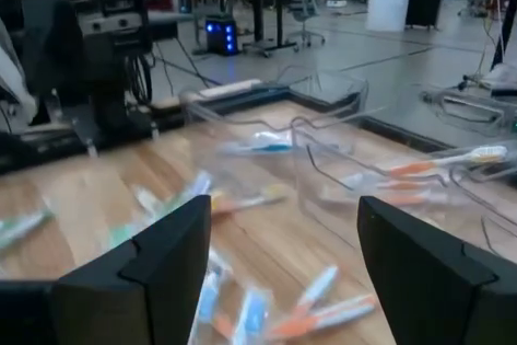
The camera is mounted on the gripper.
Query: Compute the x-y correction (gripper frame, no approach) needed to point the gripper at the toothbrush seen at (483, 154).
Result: Right by 21.8 cm; down by 7.2 cm
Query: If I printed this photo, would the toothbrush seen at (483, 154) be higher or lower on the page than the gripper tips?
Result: Higher
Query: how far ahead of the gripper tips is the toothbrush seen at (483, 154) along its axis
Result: 22.9 cm
